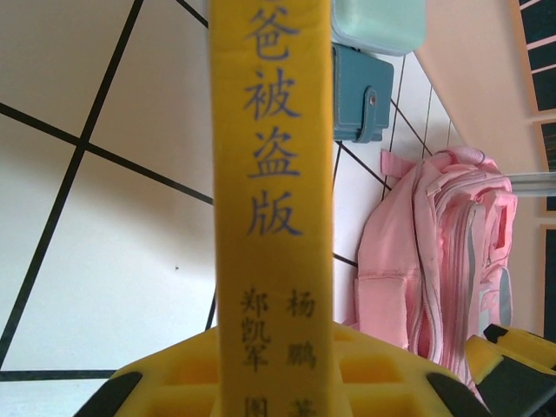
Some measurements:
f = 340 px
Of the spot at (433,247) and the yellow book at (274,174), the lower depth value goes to the yellow book at (274,174).
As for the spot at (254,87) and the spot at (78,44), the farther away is the spot at (78,44).
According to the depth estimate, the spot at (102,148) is 163 millimetres from the camera.
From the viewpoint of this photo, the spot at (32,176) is 142 millimetres away.
